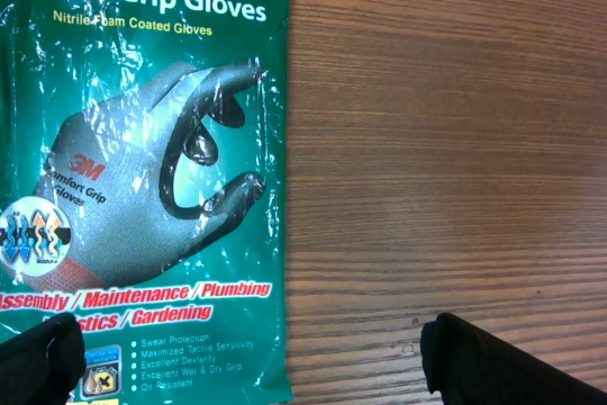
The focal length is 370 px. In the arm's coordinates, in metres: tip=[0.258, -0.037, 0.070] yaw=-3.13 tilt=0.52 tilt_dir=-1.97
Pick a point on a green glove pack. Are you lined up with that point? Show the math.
Green glove pack: pixel (130, 88)
Going straight down, the gripper lands at: (221, 280)
Gap right in the image ≈ -0.040 m
Gap up in the image ≈ 0.082 m
Image right, in the arm's axes = (cos(yaw), sin(yaw)) = (cos(-3.13), sin(-3.13)) = (-1.000, -0.012)
Image up, in the arm's axes = (-sin(yaw), cos(yaw)) = (0.012, -1.000)
Move = gap right × image right + gap up × image up = -0.040 × (-1.000, -0.012) + 0.082 × (0.012, -1.000) = (0.041, -0.082) m
Target = tip + move = (0.258, -0.037) + (0.041, -0.082) = (0.299, -0.119) m
Distance to move = √(0.041² + (-0.082)²) = 0.092 m
Lined up (within 0.02 m)? 0.092 ≥ 0.02, so no
